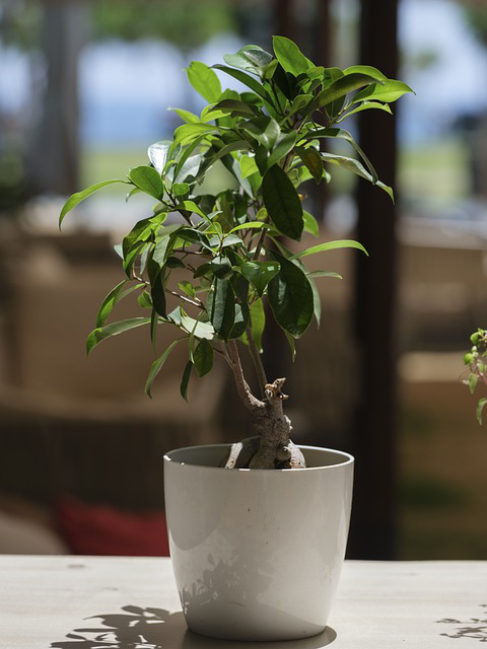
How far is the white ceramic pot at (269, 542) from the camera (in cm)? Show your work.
Opposite edges: (230, 445), (230, 639)
Real size ≈ 13.7 cm
Size in the image = 639 - 445 = 194 px
Focal length ≈ 1740 px
Depth = focal length · real size / size in the image = 1740 · 13.7 / 194 = 122.9 cm
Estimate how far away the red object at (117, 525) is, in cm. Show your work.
Opposite edges: (56, 525), (166, 530)
Real size ≈ 14.4 cm
Size in the image = √((166 - 56)² + (530 - 525)²) = 110 px
Depth = focal length · real size / size in the image = 1740 · 14.4 / 110 = 227.8 cm
